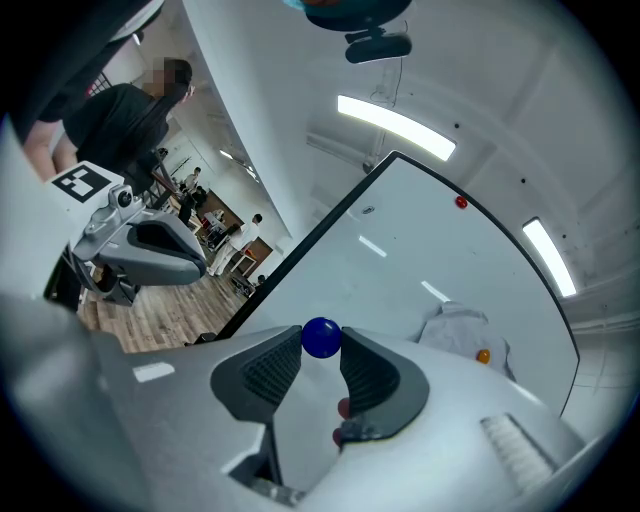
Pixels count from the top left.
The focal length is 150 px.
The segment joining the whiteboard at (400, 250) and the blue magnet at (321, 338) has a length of 7.8 inches.
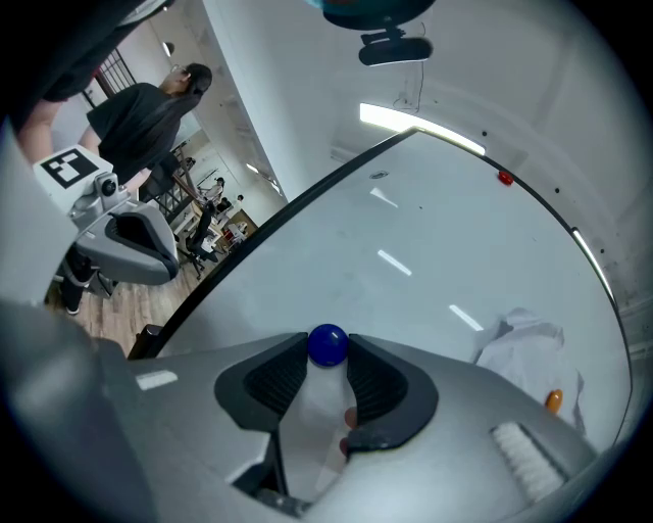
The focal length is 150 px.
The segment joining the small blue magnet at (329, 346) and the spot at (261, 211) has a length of 214.3 inches.
